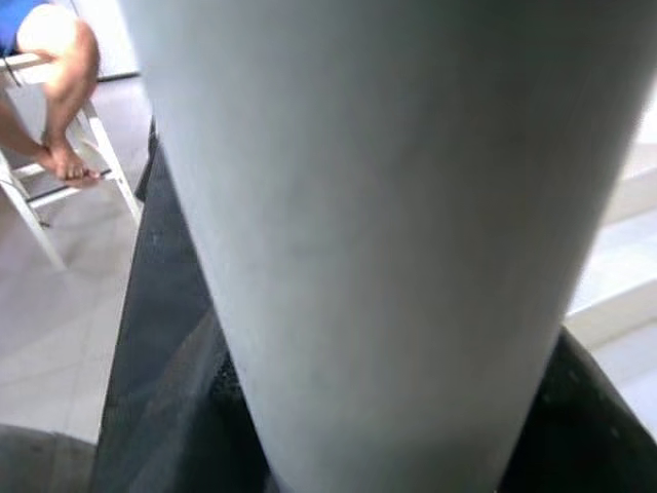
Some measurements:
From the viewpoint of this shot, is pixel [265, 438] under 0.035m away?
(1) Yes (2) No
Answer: 2
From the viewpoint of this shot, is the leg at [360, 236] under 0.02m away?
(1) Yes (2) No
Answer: 2
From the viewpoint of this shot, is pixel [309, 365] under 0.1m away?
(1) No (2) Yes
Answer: 2
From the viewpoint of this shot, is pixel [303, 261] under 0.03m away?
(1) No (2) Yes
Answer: 1
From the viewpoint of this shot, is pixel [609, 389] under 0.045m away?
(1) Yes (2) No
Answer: 2
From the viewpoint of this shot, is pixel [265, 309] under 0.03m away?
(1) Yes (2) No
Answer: 2
